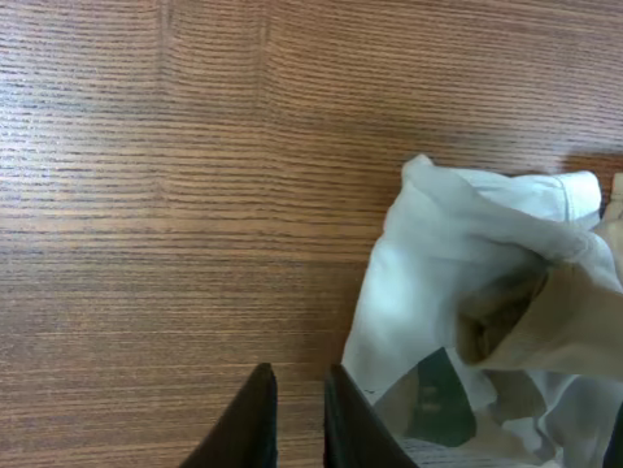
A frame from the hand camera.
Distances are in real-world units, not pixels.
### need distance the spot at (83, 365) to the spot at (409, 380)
around 0.128 metres

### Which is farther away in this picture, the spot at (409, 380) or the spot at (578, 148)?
the spot at (578, 148)

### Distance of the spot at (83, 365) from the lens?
around 0.165 metres

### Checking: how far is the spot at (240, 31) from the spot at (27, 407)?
around 0.169 metres

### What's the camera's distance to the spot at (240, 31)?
around 0.159 metres

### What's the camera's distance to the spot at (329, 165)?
around 0.172 metres

